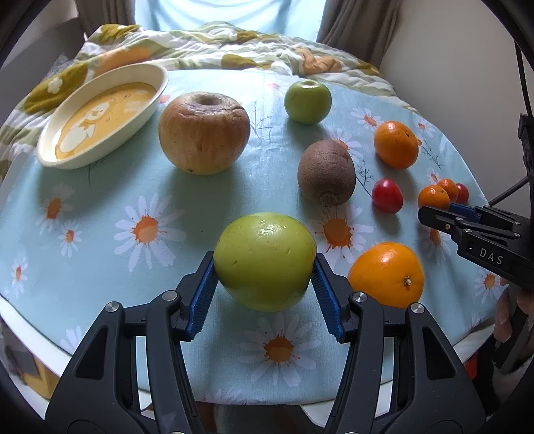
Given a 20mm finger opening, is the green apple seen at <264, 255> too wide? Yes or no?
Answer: Yes.
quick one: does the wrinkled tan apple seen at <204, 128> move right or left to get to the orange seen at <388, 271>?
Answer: right
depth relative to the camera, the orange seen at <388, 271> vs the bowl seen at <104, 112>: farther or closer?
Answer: closer
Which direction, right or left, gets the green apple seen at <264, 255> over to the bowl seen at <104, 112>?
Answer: left
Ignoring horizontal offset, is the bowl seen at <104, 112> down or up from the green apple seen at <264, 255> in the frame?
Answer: up
